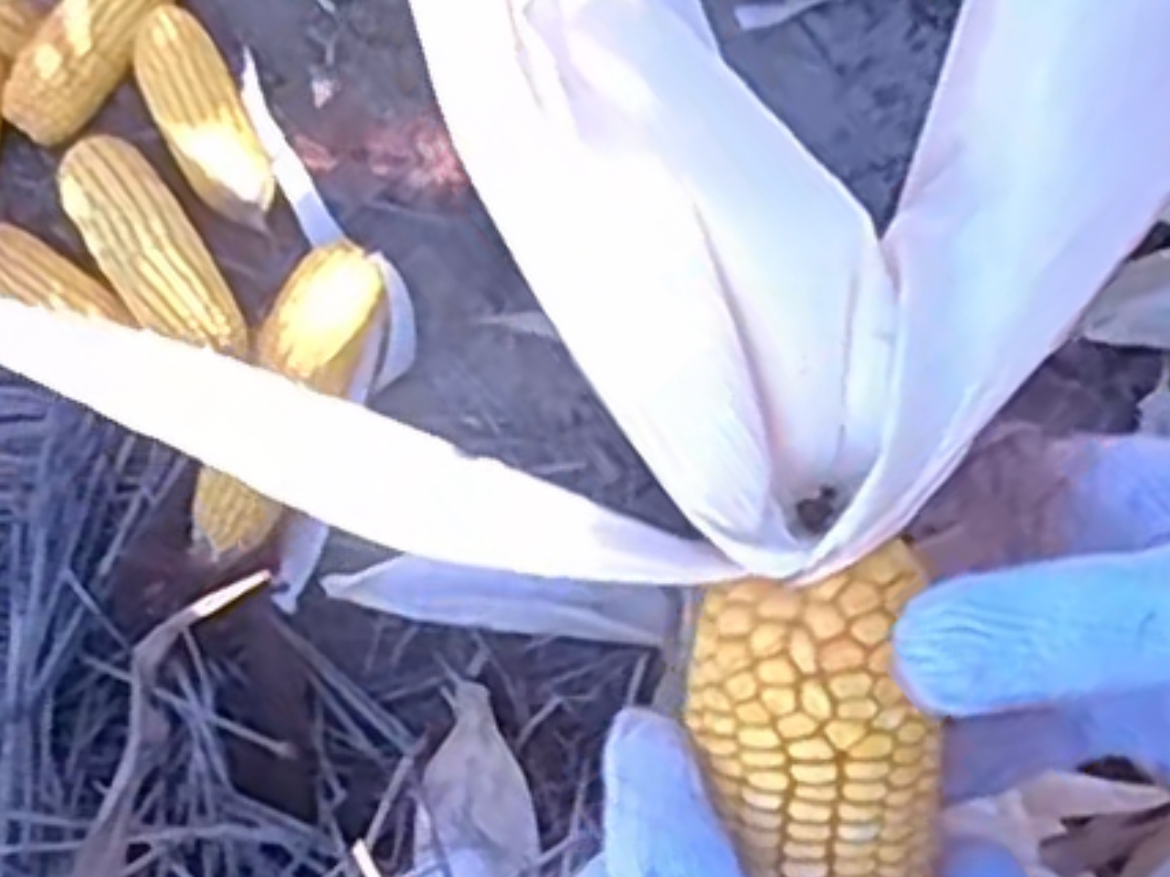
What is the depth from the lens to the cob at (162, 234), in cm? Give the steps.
Edge pixels: (91, 135), (222, 354)
Actual size parallel to the image plane ≈ 14.3 cm
Size in the image = sqrt((222 - 91)^2 + (354 - 135)^2) = 255 px
Focal length ≈ 1570 px
Depth = focal length * actual size / size in the image = 1570 * 14.3 / 255 = 88.0 cm
